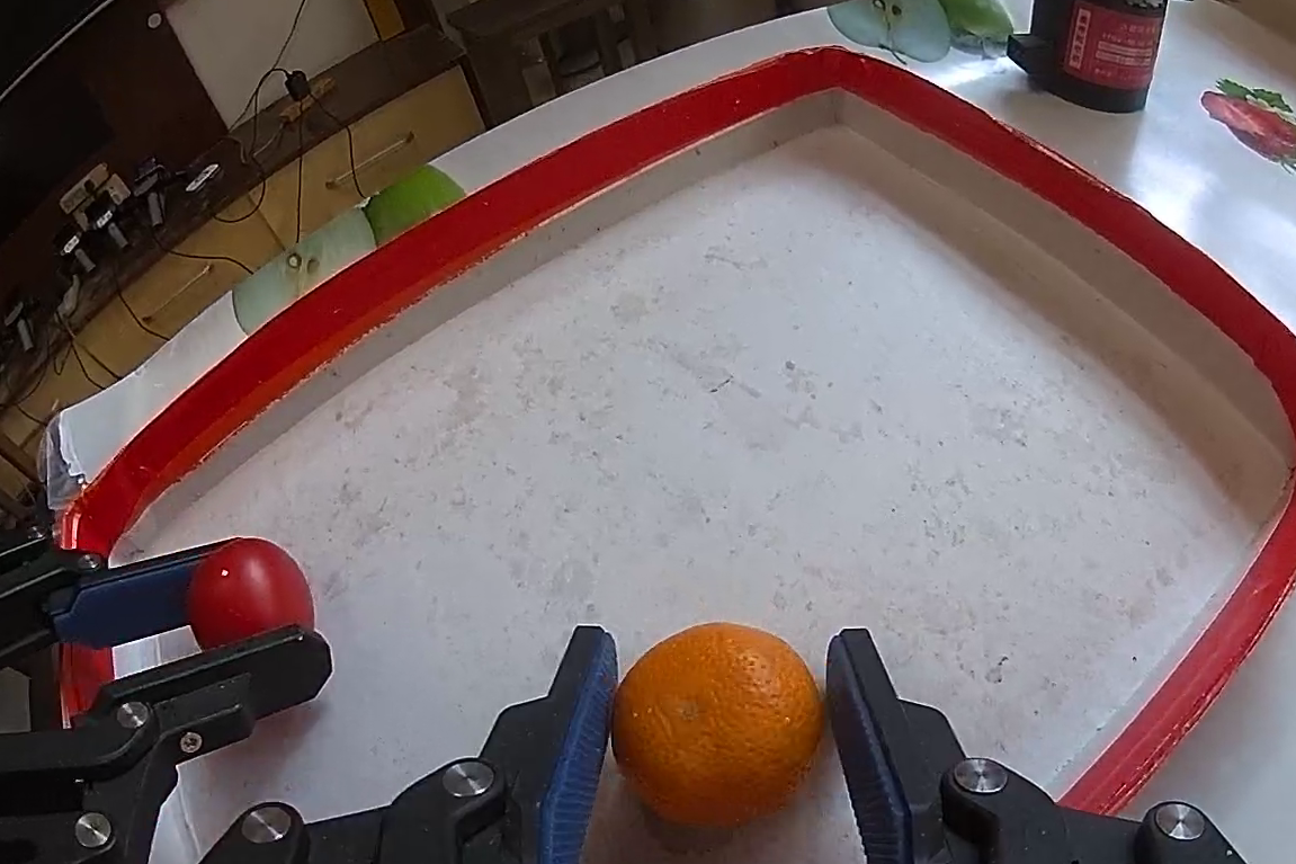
Operator: After releasing the orange at pixel x=716, y=724, which way in the camera image should the wrist move to get to the tomato at pixel x=252, y=587, right or left? Answer in JSON.
Robot: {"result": "left"}
Operator: If the orange at pixel x=716, y=724 is tapped gently on its right side as the camera sees it, so it shifts a bit, are the tomato at pixel x=252, y=587 and the orange at pixel x=716, y=724 closer together or further apart afterwards? Answer in JSON.
Robot: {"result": "closer together"}
